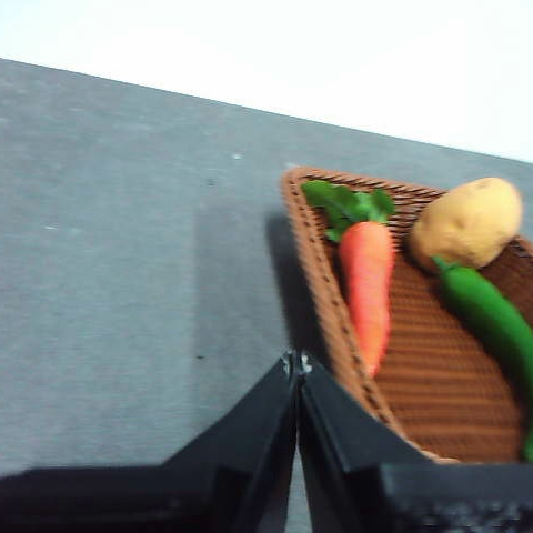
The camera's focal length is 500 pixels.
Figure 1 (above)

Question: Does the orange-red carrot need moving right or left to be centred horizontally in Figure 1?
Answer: left

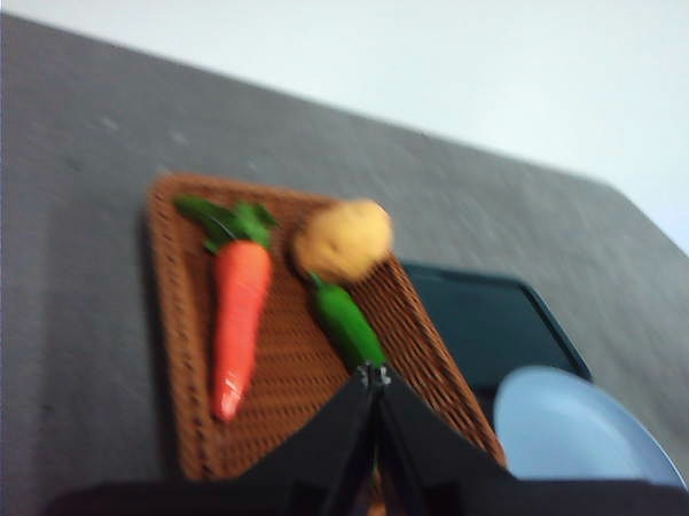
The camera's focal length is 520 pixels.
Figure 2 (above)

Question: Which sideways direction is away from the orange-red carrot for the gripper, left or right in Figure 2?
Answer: right

